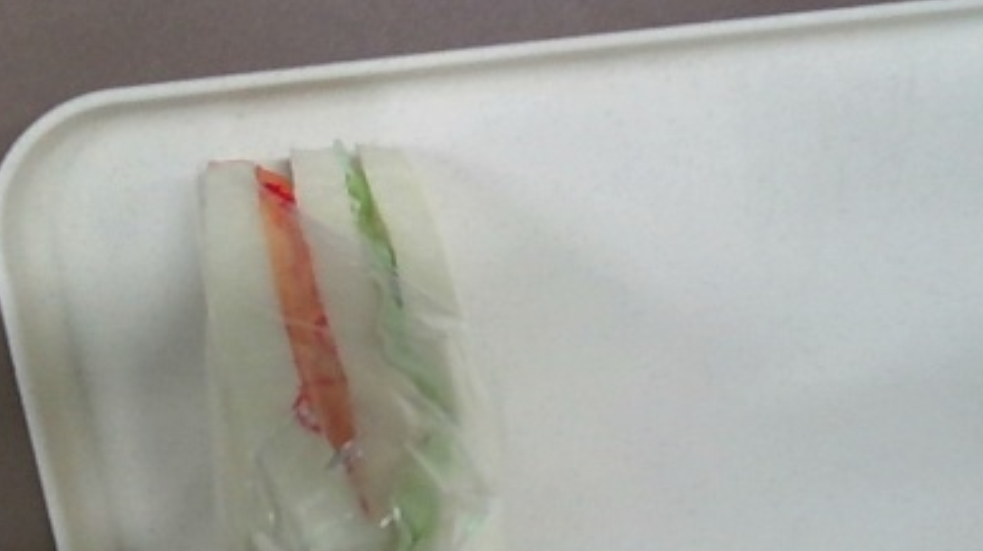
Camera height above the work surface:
0.247 meters
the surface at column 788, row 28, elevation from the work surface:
0.000 meters
